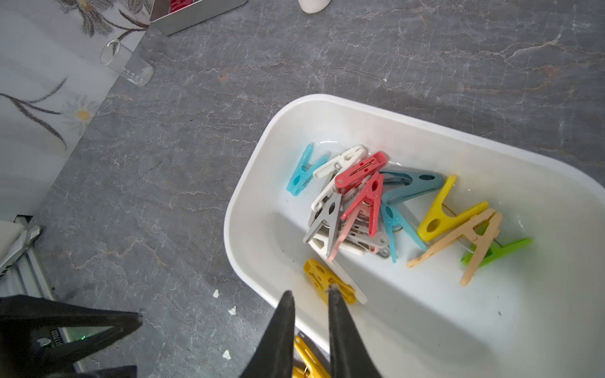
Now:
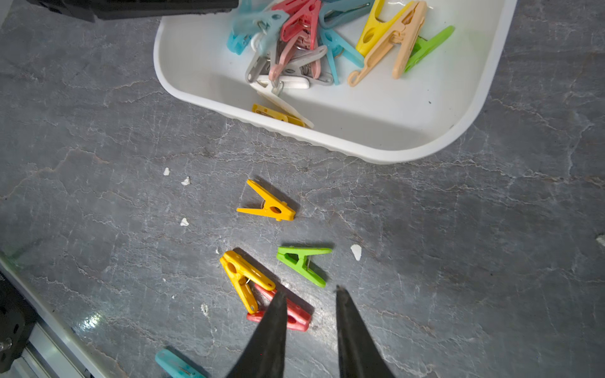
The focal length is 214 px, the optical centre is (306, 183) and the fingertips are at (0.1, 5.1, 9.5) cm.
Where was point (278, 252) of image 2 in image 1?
out of view
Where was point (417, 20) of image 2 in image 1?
[493, 233]
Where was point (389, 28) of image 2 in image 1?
[457, 227]
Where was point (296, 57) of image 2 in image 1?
[354, 229]
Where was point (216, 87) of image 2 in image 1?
[272, 229]
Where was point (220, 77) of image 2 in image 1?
[276, 215]
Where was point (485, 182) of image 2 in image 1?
out of view
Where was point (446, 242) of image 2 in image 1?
out of view
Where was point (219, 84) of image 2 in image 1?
[275, 225]
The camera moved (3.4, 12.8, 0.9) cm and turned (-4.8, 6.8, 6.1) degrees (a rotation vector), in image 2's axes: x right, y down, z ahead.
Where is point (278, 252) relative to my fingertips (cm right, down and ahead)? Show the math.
Match in image 1: out of view, so can't triangulate
Depth by eye: about 19.2 cm
Right of the camera: about -2.5 cm
Down from the camera: about 5.8 cm
Offset = (right, down, depth) - fingertips = (-2.5, 5.8, 19.2) - (0.1, 5.1, 9.5) = (-2.6, 0.7, 9.7) cm
Between the fingers? no
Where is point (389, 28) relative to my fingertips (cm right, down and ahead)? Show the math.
Match in image 1: (457, 227)
Lens distortion: small, but non-square pixels can throw off triangulation
Depth by eye: about 18.1 cm
Right of the camera: about 7.0 cm
Down from the camera: about -12.2 cm
Offset = (right, down, depth) - fingertips = (7.0, -12.2, 18.1) - (0.1, 5.1, 9.5) = (6.9, -17.3, 8.6) cm
Between the fingers? no
